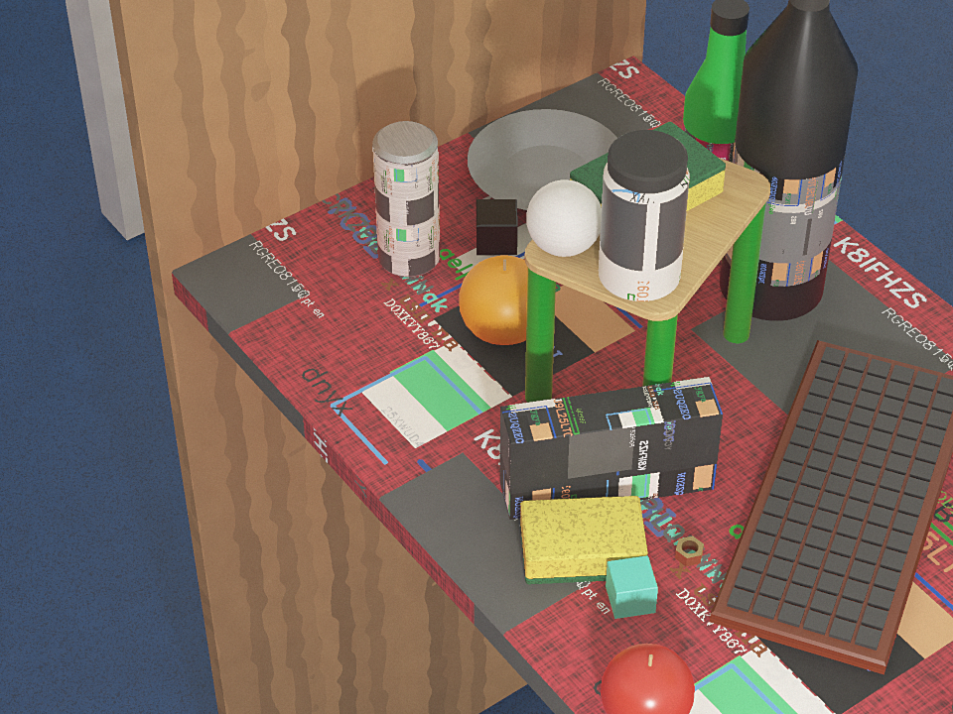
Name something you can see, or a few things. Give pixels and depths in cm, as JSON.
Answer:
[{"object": "block", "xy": [631, 587], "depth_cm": 154.2}, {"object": "nut", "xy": [689, 544], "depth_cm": 160.2}]

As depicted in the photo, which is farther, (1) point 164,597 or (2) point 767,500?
(1) point 164,597

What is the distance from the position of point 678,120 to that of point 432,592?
2.238ft

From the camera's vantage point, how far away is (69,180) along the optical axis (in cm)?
331.5

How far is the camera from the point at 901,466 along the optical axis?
164.1 cm

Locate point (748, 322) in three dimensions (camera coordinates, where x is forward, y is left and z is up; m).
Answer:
(1.747, -0.223, 0.028)

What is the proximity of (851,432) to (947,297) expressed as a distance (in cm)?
152.1

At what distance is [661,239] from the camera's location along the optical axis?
1.514 metres

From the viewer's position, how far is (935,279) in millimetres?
3155

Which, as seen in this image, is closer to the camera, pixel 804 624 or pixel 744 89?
pixel 804 624

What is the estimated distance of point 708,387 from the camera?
5.260 ft

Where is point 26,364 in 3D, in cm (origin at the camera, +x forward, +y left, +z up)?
(303.6, 64.1, -1.1)

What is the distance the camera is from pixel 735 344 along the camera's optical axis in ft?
5.768

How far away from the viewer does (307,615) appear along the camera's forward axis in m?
2.260

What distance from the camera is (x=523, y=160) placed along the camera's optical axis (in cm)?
191.7

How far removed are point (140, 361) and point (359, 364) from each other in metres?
1.352

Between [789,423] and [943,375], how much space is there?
0.458 feet

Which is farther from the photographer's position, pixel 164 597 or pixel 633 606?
pixel 164 597
